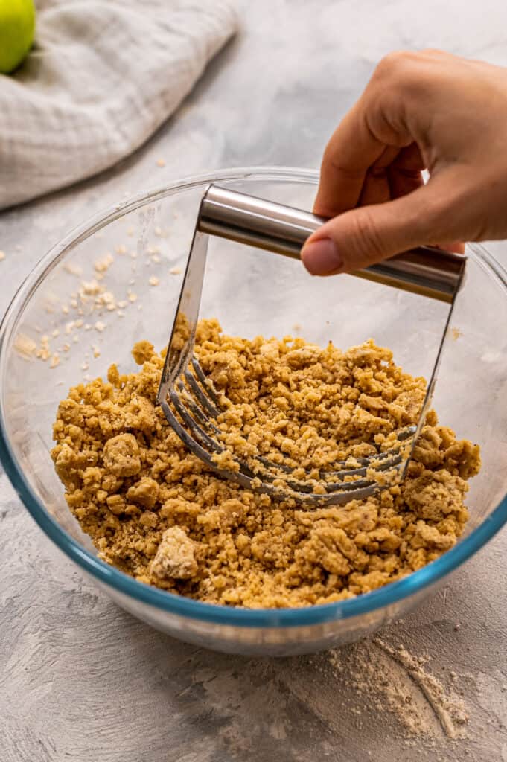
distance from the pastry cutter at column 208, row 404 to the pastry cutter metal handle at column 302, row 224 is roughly 8.5 cm
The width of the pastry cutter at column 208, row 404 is 10.1 cm.
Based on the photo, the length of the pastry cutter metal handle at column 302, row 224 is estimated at 9.3 cm.
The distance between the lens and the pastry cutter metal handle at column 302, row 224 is 41.2 cm.
